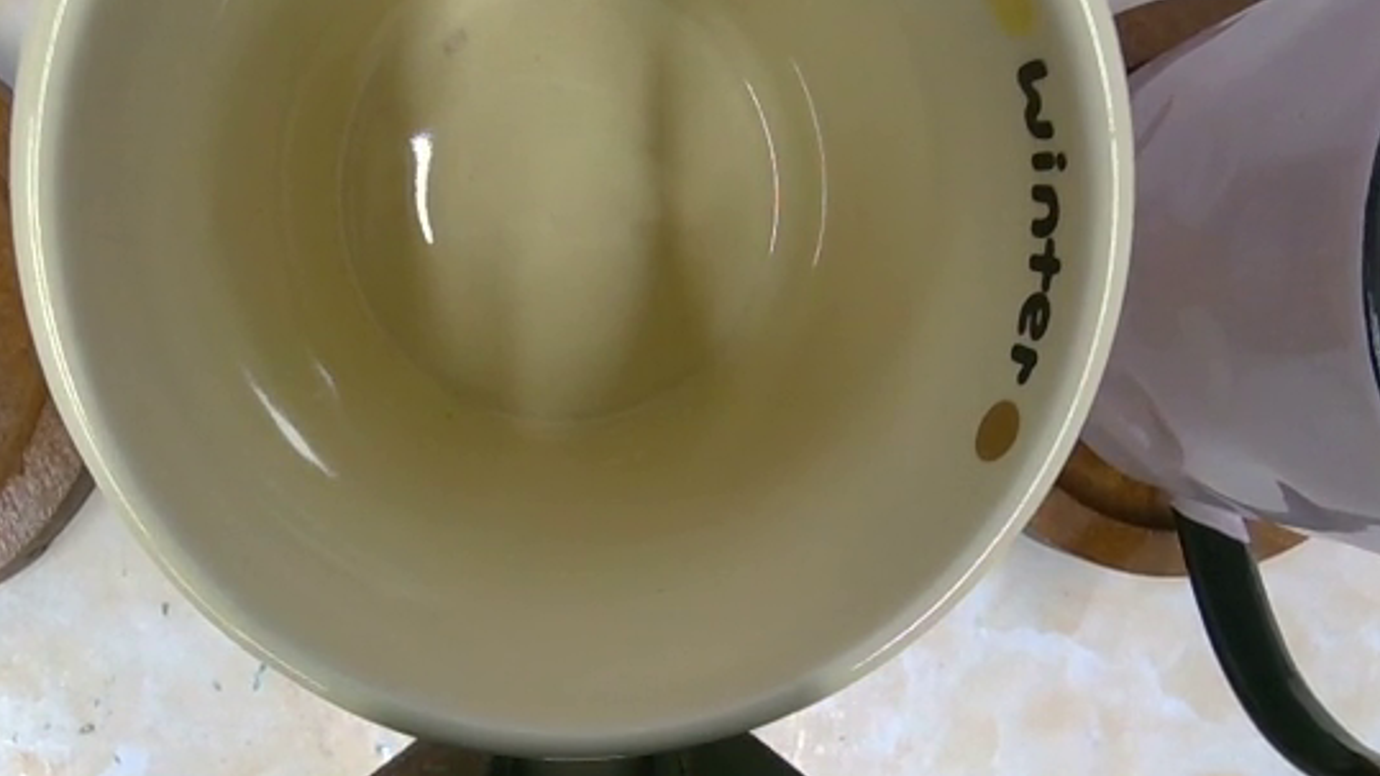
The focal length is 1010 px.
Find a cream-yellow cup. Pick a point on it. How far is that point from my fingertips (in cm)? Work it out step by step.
Where the fingertips would meet: pixel (601, 651), depth ≈ 14.9 cm
Cream-yellow cup: pixel (572, 303), depth ≈ 13.8 cm
Forward = object depth - fingertip depth = 13.8 - 14.9 = -1.1 cm
Right of the fingertips ≈ -0.4 cm
Down from the fingertips ≈ -4.9 cm
Straight-line distance = sqrt(forward^2 + right^2 + down^2) = sqrt((-1.1)^2 + (-0.4)^2 + (-4.9)^2) = 5.0 cm
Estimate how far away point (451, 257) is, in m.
0.136
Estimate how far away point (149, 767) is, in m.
0.195
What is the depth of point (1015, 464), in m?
0.090
